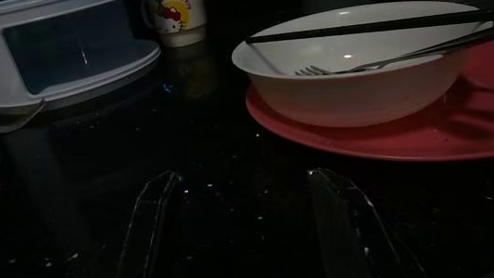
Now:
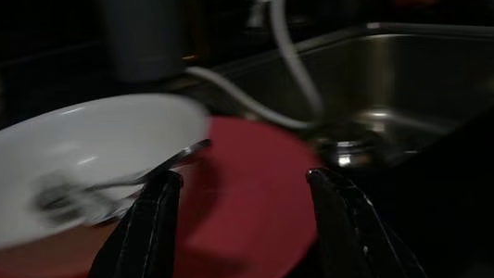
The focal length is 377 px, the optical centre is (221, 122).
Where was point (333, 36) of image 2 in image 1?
out of view
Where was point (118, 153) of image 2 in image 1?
[370, 53]
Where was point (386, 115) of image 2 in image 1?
out of view
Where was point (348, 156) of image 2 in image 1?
out of view
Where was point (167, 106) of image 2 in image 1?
[428, 8]
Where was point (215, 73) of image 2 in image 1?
hidden
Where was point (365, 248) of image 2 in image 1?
on the gripper
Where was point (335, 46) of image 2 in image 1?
out of view
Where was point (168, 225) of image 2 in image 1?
on the gripper
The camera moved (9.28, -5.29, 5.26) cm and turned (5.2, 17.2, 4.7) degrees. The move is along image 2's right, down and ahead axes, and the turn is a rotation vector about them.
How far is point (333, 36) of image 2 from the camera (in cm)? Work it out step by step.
Match in image 1: out of view, so can't triangulate
Depth ≈ 73.8 cm
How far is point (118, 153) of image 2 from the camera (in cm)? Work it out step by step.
Match in image 1: (370, 53)
Lens distortion: small
Without the rotation = (370, 53) rotated by (-5.2, -17.2, -4.7) degrees = (245, 85)
Disparity in x = 245 - 118 = 127 px
Pixels from centre = 245 - 221 = 24 px
Depth = (focal length · move right - pixels from centre · move ahead) / disparity = (377 · 9.28 - 24 · 5.26) / 127 = (3498.56 - 126.24) / 127 = 3372.32 / 127 = 26.6 cm
